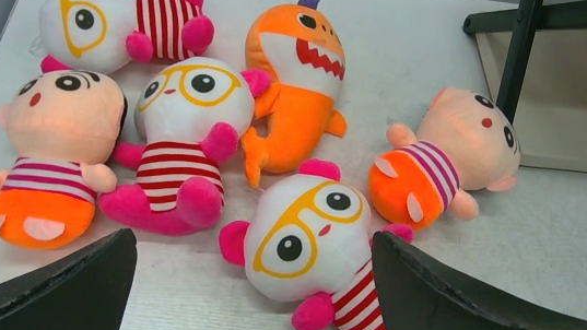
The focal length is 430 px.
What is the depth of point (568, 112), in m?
0.532
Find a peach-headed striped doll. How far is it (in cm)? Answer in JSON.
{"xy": [61, 121], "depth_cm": 36.4}
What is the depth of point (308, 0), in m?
0.499
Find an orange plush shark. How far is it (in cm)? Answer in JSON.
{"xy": [292, 42], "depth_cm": 44.0}
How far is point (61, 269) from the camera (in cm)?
10.3
